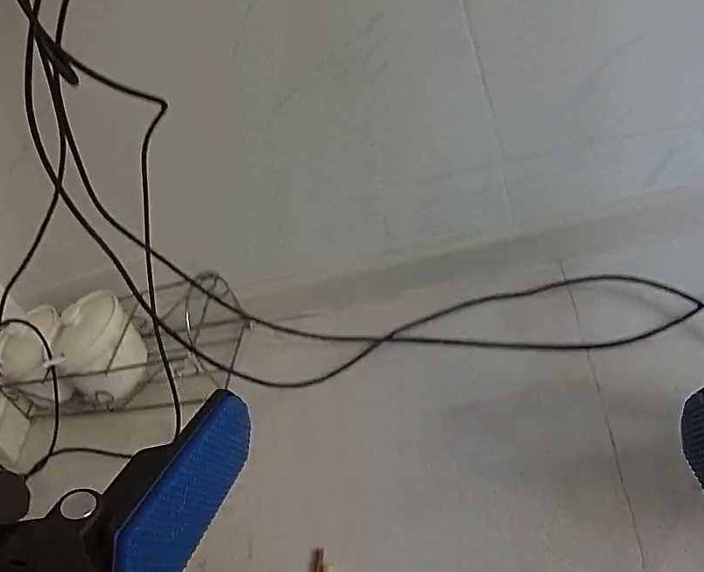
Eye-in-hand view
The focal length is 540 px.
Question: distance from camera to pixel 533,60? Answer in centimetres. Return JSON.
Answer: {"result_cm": 33.6}

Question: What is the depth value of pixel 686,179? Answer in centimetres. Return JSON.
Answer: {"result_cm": 38.2}

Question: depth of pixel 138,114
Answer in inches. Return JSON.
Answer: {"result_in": 15.7}

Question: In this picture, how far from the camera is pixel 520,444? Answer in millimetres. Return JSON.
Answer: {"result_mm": 330}

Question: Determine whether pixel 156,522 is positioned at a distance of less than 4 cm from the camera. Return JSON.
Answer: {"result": false}

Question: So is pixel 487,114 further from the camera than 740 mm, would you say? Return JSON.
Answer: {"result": false}

